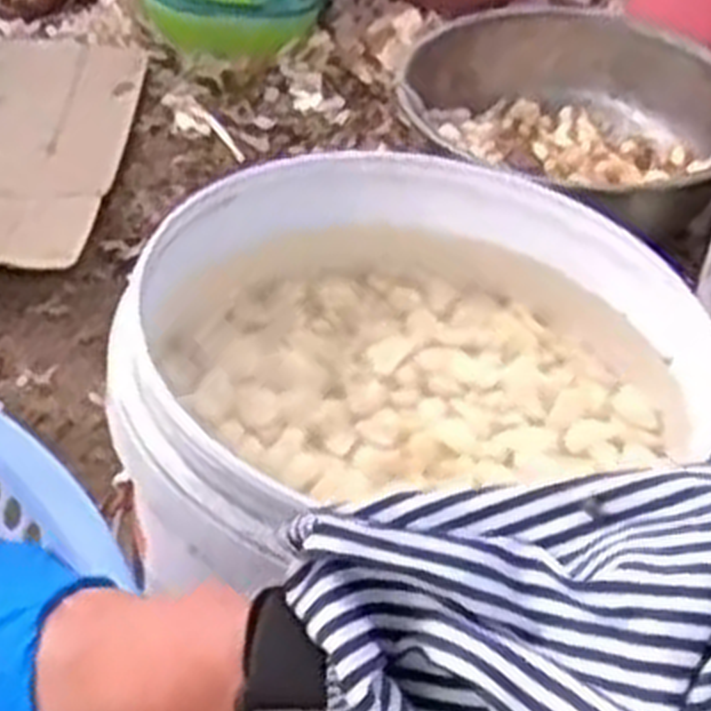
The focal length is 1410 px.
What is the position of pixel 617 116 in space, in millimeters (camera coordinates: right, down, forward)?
(303, -276, 1682)

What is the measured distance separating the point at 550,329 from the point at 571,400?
0.211ft

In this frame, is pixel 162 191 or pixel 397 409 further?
pixel 162 191

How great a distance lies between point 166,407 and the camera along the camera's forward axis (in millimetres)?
655

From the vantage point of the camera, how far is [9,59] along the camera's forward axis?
1.625 metres

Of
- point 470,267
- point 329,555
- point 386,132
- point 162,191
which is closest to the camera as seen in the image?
point 329,555

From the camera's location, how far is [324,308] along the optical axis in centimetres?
84.4

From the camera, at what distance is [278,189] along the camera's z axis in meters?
0.834

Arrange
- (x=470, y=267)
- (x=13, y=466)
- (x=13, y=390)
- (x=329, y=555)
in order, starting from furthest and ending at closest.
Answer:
(x=13, y=390) → (x=470, y=267) → (x=13, y=466) → (x=329, y=555)

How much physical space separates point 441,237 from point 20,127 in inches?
30.37

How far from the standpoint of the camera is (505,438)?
766 millimetres

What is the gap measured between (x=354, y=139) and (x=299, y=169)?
2.668 feet

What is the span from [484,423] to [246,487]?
19.0 cm

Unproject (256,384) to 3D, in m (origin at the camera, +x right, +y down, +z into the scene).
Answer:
(-0.056, 0.017, 0.794)

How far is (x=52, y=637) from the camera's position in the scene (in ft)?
1.265

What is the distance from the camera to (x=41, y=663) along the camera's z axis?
0.380 m

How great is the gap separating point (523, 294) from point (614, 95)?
2.906 ft

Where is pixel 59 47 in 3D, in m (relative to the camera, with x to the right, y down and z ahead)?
(-0.345, -0.358, 1.652)

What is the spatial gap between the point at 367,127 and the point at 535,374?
2.935 feet

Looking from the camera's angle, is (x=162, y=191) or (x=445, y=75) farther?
(x=445, y=75)

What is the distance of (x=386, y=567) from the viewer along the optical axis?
347 millimetres

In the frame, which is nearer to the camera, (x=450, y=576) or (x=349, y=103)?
(x=450, y=576)

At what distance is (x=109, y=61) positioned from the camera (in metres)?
1.638
